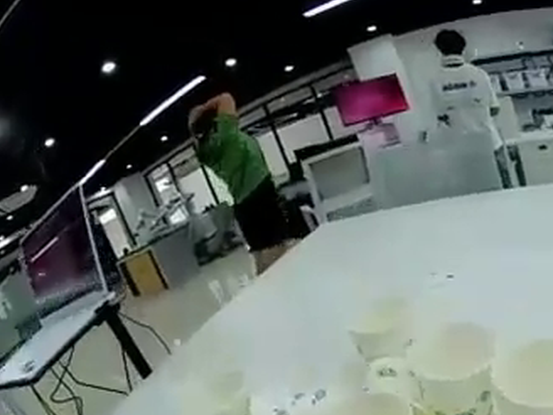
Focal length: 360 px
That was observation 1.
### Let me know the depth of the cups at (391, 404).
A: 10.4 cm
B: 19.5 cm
B

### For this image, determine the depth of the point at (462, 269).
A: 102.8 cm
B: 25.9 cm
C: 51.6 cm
C

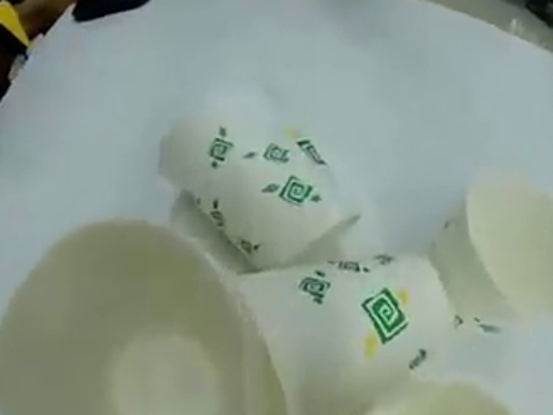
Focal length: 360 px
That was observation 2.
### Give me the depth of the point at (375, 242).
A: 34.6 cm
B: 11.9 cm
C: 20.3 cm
C

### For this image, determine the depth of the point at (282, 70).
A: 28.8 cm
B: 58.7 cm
A

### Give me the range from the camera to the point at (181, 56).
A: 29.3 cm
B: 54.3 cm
A

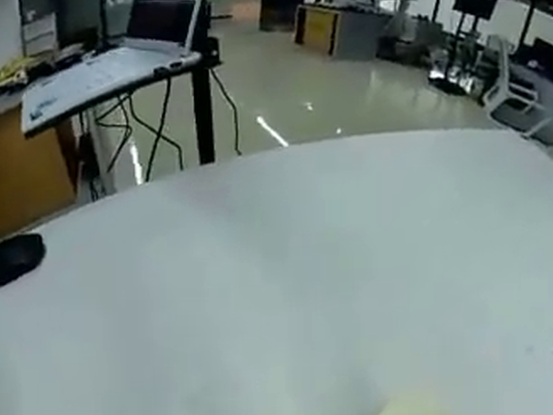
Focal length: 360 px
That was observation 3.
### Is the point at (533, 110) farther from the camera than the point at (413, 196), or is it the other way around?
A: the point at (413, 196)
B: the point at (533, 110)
B

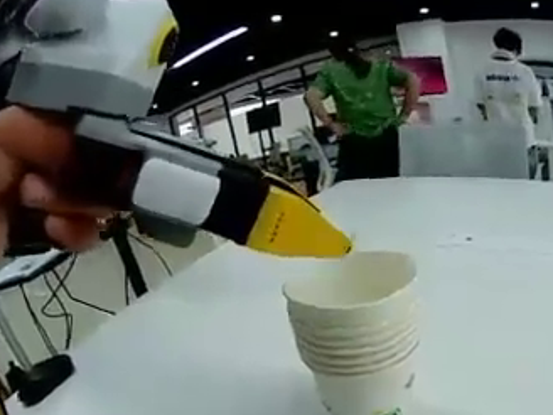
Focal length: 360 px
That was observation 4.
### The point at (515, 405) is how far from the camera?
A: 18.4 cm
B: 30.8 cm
A

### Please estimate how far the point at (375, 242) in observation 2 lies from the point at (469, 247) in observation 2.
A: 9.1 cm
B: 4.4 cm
A

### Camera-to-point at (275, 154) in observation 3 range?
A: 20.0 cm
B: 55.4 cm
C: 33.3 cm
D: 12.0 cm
B

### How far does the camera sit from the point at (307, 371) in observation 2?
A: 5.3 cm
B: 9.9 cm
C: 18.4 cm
B

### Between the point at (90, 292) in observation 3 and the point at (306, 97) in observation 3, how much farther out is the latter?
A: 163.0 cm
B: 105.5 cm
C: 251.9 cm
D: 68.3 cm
C

